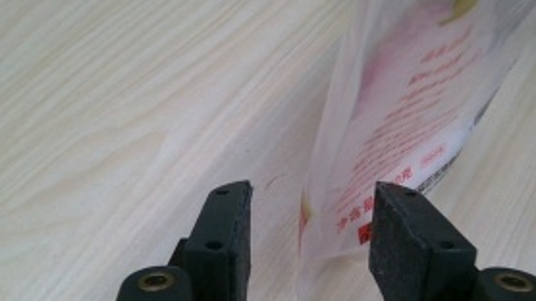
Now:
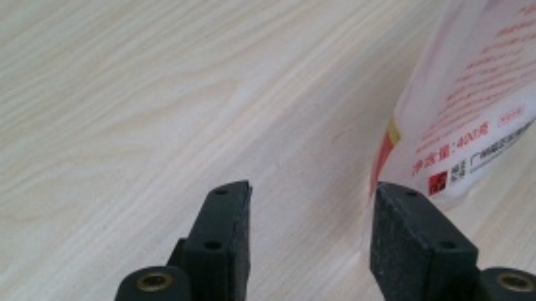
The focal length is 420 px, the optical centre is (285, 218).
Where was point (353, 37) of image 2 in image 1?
[281, 73]
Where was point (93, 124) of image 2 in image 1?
[13, 196]
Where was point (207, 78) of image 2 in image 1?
[132, 132]
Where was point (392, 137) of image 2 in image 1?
[304, 211]
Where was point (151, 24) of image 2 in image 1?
[70, 78]
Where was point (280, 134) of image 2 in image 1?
[211, 186]
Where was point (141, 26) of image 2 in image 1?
[59, 81]
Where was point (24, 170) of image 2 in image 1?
out of view
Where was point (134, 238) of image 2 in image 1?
out of view
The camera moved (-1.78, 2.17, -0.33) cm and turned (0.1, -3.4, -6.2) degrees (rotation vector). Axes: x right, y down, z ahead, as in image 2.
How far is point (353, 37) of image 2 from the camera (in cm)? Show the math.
Same point in image 1: (281, 73)
Lens distortion: small
Without the rotation = (281, 73) rotated by (-0.1, 3.4, 6.2) degrees = (322, 75)
Shift in y = 75 - 37 = 38 px
Pixels from centre = 75 - 218 = -143 px
Depth = (focal length × move down - pixels from centre × move ahead) / shift = (420 × 2.17 - (-143) × (-0.33)) / 38 = (911.4 - 47.19) / 38 = 864.21 / 38 = 22.7 cm
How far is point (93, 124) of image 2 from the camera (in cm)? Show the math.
Same point in image 1: (13, 196)
Lens distortion: small
Without the rotation = (13, 196) rotated by (-0.1, 3.4, 6.2) degrees = (51, 171)
Shift in y = 171 - 124 = 47 px
Pixels from centre = 171 - 218 = -47 px
Depth = (focal length × move down - pixels from centre × move ahead) / shift = (420 × 2.17 - (-47) × (-0.33)) / 47 = (911.4 - 15.51) / 47 = 895.89 / 47 = 19.1 cm
